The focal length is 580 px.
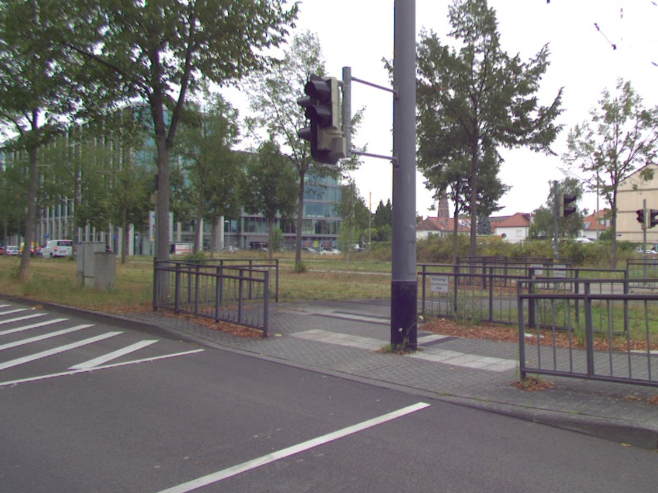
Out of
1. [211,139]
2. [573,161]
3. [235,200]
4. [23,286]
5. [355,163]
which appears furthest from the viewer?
[235,200]

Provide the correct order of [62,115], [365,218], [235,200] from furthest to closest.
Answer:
1. [235,200]
2. [365,218]
3. [62,115]

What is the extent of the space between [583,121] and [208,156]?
67.8 feet

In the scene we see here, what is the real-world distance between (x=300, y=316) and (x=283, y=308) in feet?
3.18

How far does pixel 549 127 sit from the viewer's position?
64.5 feet

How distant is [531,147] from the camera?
20.1 metres

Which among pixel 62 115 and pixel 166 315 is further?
pixel 62 115

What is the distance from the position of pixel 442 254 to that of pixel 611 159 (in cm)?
2113

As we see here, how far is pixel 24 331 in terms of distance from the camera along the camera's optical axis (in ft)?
33.5

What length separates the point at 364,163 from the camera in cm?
2754

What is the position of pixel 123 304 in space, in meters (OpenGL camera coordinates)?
(-4.07, -1.12, -12.47)

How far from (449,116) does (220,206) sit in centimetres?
4117

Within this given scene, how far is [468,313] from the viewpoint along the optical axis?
9670mm

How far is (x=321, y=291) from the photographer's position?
623 inches

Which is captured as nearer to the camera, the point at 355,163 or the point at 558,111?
the point at 558,111

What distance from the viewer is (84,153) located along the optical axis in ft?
137

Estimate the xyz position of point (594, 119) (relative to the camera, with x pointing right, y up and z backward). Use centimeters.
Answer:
(1294, 606, -2688)

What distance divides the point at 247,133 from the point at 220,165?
7.06m

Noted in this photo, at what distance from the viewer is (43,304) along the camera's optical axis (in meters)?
14.0

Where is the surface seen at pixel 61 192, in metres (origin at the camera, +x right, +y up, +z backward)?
(-24.87, 5.06, -58.76)

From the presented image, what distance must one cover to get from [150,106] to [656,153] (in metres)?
24.4

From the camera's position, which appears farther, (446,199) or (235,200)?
(235,200)

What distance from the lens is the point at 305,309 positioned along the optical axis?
37.5 ft
